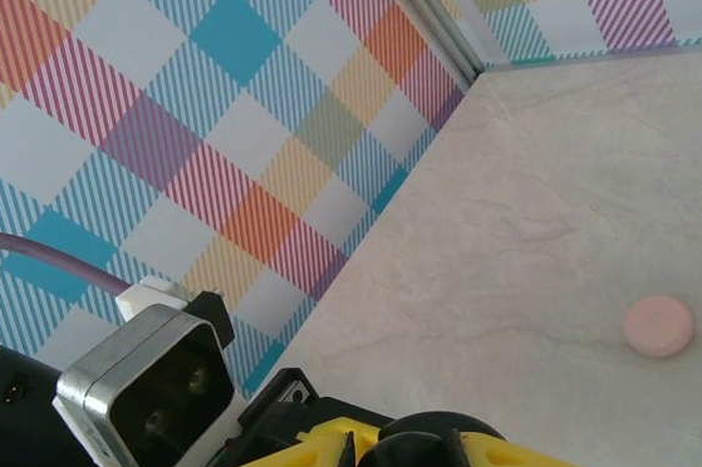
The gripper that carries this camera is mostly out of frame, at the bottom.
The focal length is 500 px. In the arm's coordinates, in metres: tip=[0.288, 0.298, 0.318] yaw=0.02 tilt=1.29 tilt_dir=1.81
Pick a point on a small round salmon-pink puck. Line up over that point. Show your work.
Small round salmon-pink puck: pixel (659, 328)
Spot straight below the gripper: (401, 458)
Gap right in the picture ≈ 0.035 m
Gap up in the picture ≈ 0.186 m
Picture right, in the arm's axes = (cos(yaw), sin(yaw)) = (cos(0.02), sin(0.02)) = (1.000, 0.020)
Picture up, in the arm's axes = (-sin(yaw), cos(yaw)) = (-0.020, 1.000)
Move = gap right × picture right + gap up × picture up = 0.035 × (1.000, 0.020) + 0.186 × (-0.020, 1.000) = (0.031, 0.187) m
Target = tip + move = (0.288, 0.298) + (0.031, 0.187) = (0.319, 0.485) m
Length of the move = √(0.031² + 0.187²) = 0.190 m
Lined up to begin with (within 0.02 m)? 0.190 ≥ 0.02, so no
